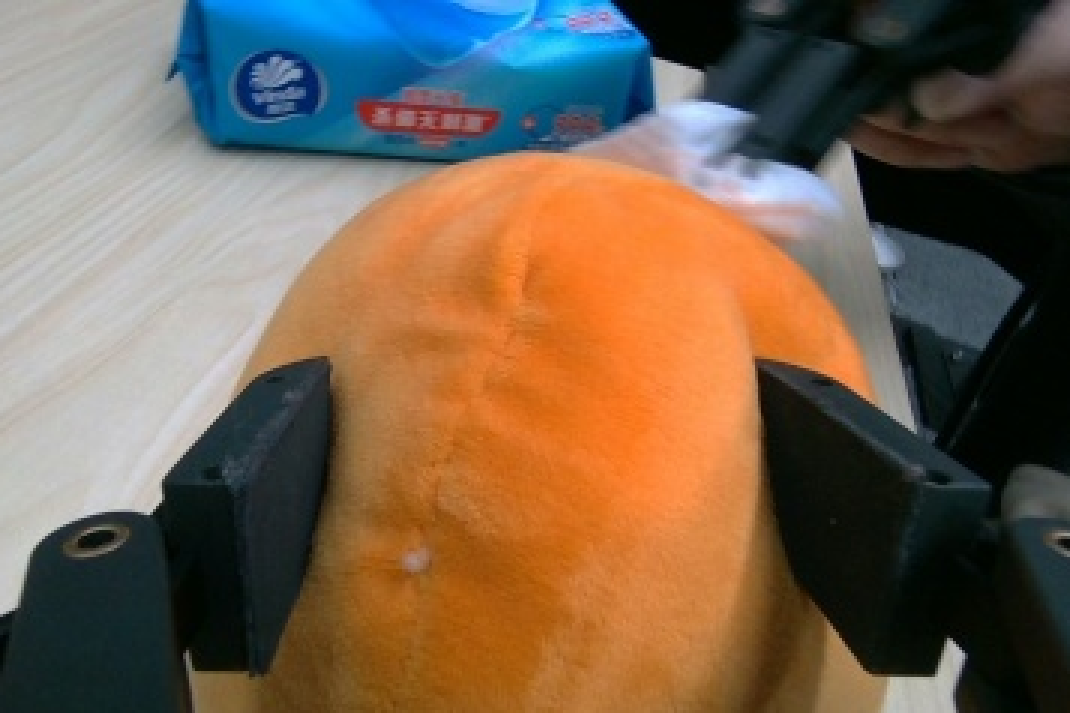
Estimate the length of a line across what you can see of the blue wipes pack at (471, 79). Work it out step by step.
Actual size ≈ 19.6 cm
Edge pixels: (184, 79), (651, 79)
Size in pixels = 651 − 184 = 467 px
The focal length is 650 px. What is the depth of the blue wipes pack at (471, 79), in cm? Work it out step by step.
Distance from the camera = focal length × actual size ÷ size in pixels = 650 × 19.6 ÷ 467 = 27.3 cm
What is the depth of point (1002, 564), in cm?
6.1
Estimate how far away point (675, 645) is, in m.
0.069
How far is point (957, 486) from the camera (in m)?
0.063
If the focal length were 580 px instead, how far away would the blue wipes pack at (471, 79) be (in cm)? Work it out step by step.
Distance from the camera = focal length × actual size ÷ size in pixels = 580 × 19.6 ÷ 467 = 24.3 cm
